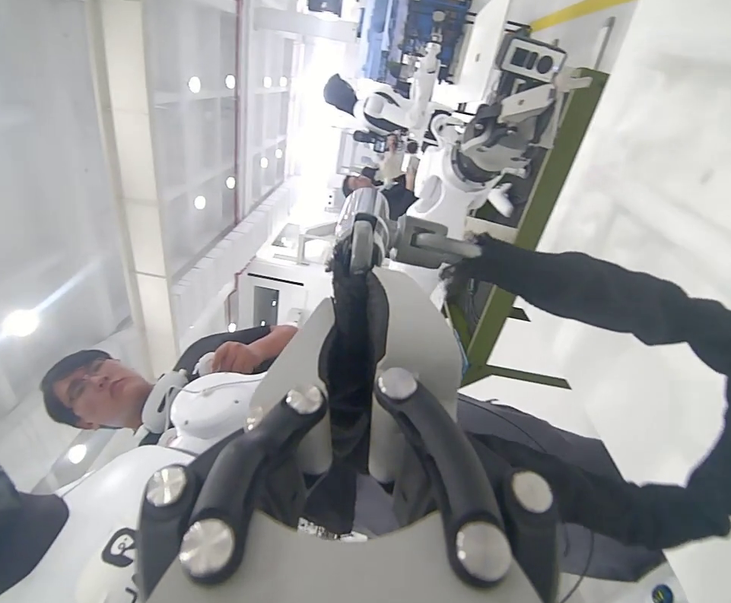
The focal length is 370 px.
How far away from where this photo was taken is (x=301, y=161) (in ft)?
21.733

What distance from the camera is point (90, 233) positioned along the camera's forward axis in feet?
14.503

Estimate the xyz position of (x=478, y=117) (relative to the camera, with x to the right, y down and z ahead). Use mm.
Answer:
(110, -178, 355)

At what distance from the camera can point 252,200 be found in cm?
677.9

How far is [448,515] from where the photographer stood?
0.062m

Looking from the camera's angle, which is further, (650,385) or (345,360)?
(650,385)

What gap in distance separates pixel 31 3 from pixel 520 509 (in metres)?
5.471

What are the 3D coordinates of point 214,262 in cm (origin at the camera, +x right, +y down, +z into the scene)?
(-248.0, -63.1, 591.6)

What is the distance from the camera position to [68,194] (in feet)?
13.205

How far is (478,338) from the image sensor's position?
2.878ft

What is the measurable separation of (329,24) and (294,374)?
7.109 meters

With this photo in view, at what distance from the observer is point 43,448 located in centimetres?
380.7

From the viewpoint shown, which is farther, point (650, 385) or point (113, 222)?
point (113, 222)

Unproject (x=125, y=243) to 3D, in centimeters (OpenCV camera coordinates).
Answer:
(-325.2, -78.2, 475.4)

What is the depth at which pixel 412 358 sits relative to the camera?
100mm

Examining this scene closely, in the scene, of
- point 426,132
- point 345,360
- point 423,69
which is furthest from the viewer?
point 426,132

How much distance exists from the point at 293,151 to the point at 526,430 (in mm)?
6661

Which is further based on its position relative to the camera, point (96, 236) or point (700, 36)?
point (96, 236)

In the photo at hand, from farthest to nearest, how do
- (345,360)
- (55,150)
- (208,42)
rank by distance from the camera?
(208,42) > (55,150) > (345,360)

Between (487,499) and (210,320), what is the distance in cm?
665.3

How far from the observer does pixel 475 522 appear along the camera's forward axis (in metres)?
0.060

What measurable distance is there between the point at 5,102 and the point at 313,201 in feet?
14.389

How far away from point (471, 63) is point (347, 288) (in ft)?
9.367
